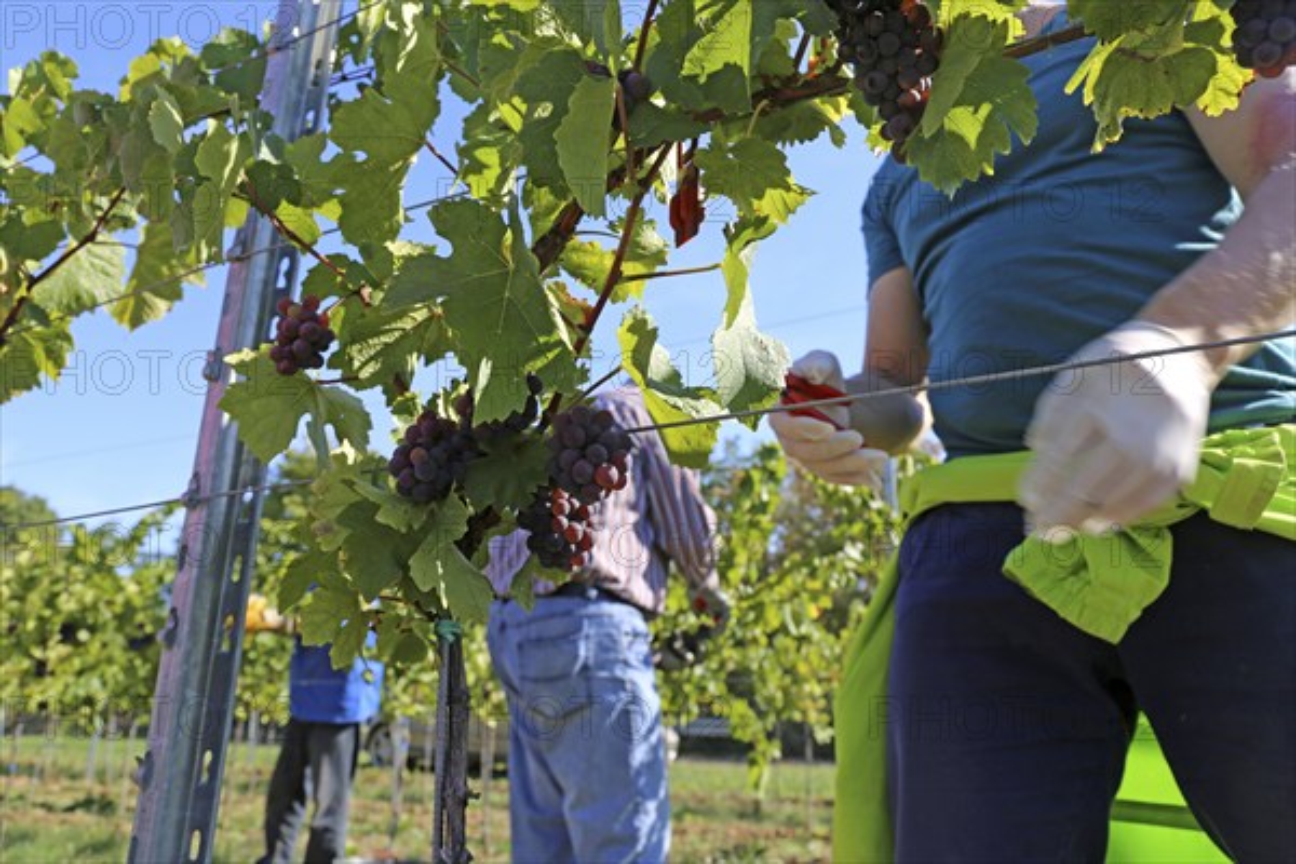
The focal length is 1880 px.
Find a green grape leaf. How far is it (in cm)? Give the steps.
Pixel: (497, 307)
Edges: (463, 201), (521, 405)
Apparent span = sqrt((521 - 463)**2 + (405 - 201)**2) = 212 px
Real span ~ 14.8 cm
Distance = focal length * real span / apparent span = 1880 * 14.8 / 212 = 131.2 cm
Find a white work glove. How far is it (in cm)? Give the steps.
Pixel: (1115, 435)
Edges: (1040, 534), (1182, 342)
Apparent span = sqrt((1182 - 1040)**2 + (534 - 342)**2) = 239 px
Real span ~ 17.8 cm
Distance = focal length * real span / apparent span = 1880 * 17.8 / 239 = 140.0 cm
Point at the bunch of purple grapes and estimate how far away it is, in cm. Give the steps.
Pixel: (588, 454)
Edges: (575, 407), (599, 500)
Apparent span = sqrt((599 - 575)**2 + (500 - 407)**2) = 96 px
Real span ~ 7.0 cm
Distance = focal length * real span / apparent span = 1880 * 7.0 / 96 = 137.1 cm
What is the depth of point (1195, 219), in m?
1.708
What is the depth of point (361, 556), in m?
1.404
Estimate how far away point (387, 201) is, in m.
1.486
